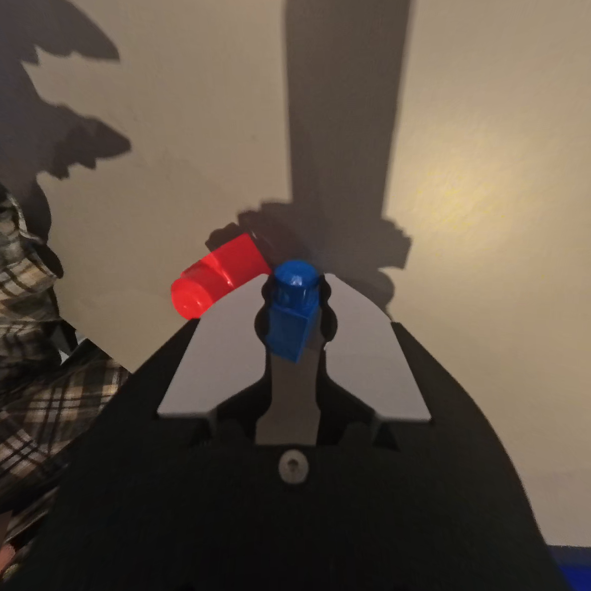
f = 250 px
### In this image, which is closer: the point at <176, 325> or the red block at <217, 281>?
red block at <217, 281>

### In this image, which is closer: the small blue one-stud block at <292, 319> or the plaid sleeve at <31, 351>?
small blue one-stud block

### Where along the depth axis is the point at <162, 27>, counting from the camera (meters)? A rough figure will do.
0.12

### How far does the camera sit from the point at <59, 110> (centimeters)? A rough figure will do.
16

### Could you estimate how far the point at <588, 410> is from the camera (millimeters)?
141

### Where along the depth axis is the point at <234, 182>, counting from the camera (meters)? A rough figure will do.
0.14

